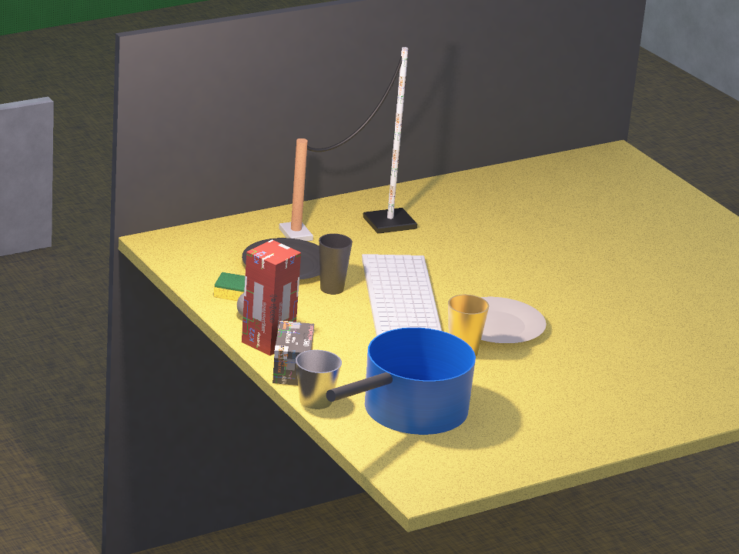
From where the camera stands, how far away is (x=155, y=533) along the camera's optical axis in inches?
214.89

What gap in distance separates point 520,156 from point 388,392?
4.111ft

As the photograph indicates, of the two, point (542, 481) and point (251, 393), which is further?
point (251, 393)

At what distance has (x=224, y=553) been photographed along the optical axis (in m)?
5.474

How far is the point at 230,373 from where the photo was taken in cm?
536.5

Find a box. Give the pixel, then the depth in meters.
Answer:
(289, 348), 4.535 meters

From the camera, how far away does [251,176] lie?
515.4 centimetres

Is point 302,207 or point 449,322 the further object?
point 302,207

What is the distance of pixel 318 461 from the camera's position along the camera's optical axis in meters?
5.620

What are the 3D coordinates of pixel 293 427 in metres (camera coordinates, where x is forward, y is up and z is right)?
(5.533, -0.343, -0.173)

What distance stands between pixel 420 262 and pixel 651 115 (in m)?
2.998

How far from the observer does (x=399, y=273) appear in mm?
4956

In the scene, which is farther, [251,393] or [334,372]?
[251,393]

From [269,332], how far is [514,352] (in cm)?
48.8

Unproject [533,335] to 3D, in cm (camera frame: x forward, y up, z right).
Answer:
(477.1, -11.6, 32.3)

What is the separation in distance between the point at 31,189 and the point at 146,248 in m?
1.672

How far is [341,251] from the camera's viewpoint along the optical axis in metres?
4.837

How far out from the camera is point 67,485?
5674 millimetres
